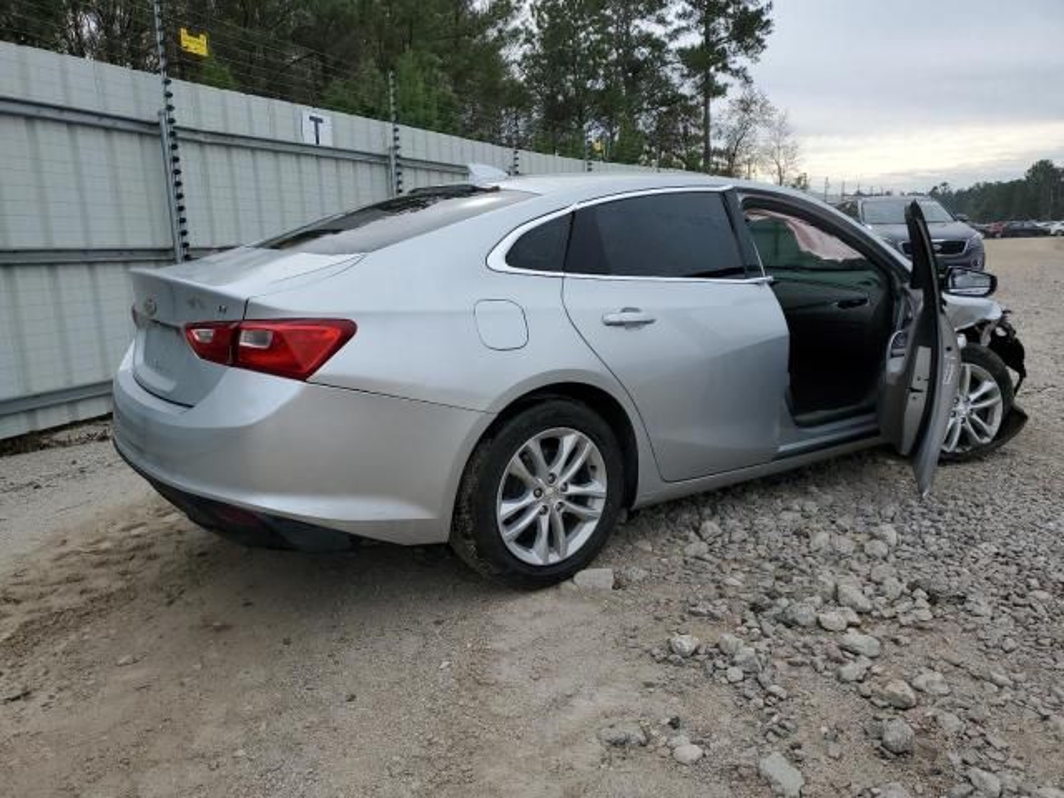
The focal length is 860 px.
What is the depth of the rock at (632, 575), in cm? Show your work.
Endpoints: (615, 579), (649, 572)
Actual size: about 13.5 cm
Size in the image = sqrt((649 - 615)^2 + (579 - 572)^2) = 35 px
Depth = focal length * actual size / size in the image = 860 * 13.5 / 35 = 331.7 cm
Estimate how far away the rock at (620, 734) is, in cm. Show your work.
Endpoints: (600, 737), (646, 734)
Actual size: about 12.8 cm
Size in the image = sqrt((646 - 600)^2 + (737 - 734)^2) = 46 px
Depth = focal length * actual size / size in the image = 860 * 12.8 / 46 = 239.3 cm
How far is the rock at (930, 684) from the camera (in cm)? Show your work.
Endpoints: (912, 681), (949, 688)
Actual size: about 11.5 cm
Size in the image = sqrt((949 - 912)^2 + (688 - 681)^2) = 38 px
Depth = focal length * actual size / size in the image = 860 * 11.5 / 38 = 260.3 cm
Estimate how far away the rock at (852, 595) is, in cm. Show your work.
Endpoints: (834, 590), (871, 605)
Actual size: about 14.4 cm
Size in the image = sqrt((871 - 834)^2 + (605 - 590)^2) = 40 px
Depth = focal length * actual size / size in the image = 860 * 14.4 / 40 = 309.6 cm
